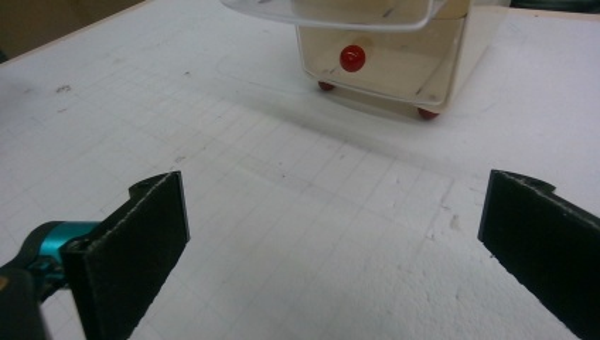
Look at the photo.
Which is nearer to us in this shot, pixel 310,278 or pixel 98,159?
Pixel 310,278

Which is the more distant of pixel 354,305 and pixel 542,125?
Pixel 542,125

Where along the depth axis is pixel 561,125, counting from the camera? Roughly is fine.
209 mm

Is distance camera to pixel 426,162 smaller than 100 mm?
Nope

